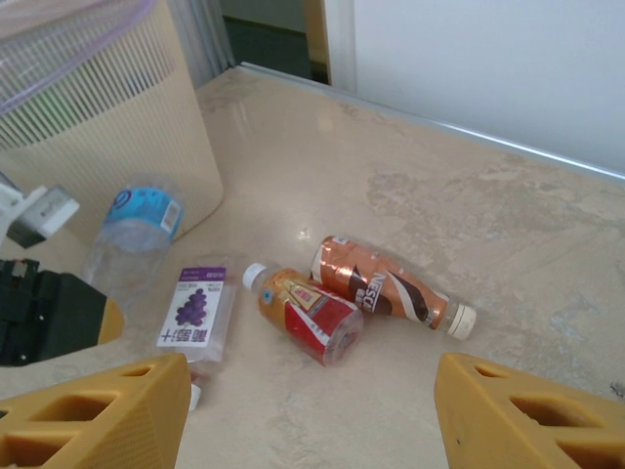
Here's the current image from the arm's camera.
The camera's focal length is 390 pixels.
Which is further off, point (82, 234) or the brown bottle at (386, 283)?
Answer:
point (82, 234)
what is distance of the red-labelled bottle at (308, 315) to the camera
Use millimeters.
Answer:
around 351 millimeters
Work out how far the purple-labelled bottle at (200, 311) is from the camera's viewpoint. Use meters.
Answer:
around 0.389 meters
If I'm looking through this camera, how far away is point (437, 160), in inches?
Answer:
around 21.7 inches
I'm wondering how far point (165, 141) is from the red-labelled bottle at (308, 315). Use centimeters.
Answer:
around 24.3 centimeters
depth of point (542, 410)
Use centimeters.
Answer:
around 7.2 centimeters
